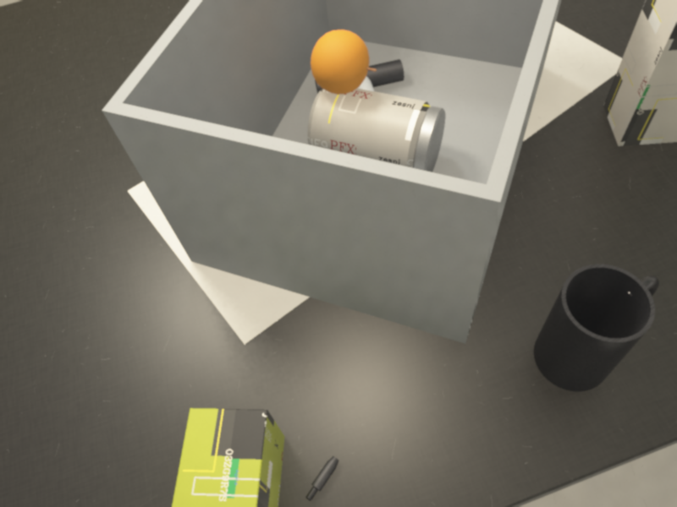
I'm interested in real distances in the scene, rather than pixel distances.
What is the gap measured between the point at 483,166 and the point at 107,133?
474 mm

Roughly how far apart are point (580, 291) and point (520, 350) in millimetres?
84

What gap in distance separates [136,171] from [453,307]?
0.427m

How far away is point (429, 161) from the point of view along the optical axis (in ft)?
1.972

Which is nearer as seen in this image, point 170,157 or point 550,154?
point 170,157

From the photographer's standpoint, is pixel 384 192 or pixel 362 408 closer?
pixel 384 192

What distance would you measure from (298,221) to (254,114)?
230mm

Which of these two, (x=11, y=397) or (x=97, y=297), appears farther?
(x=97, y=297)

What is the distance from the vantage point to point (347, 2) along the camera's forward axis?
2.430 ft

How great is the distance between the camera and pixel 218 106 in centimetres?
56.7

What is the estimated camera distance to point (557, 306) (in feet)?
1.473

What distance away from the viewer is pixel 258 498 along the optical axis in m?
0.410

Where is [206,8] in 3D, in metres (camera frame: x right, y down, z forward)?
(-0.116, -0.218, 0.505)

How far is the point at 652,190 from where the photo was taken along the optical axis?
2.011 feet

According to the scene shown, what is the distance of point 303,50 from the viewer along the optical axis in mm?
723

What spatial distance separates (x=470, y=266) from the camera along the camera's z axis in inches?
16.78

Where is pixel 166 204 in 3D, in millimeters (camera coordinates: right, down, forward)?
(-158, -45, 525)
